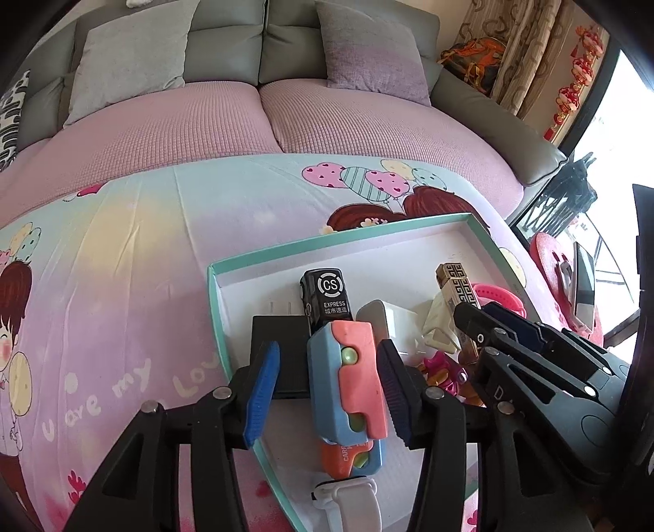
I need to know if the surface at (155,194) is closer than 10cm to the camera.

No.

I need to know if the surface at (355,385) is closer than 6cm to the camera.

No.

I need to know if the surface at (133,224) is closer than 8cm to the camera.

No.

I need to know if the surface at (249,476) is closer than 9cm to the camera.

No.

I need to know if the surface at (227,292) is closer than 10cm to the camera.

No.

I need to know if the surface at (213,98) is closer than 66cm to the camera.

Yes.

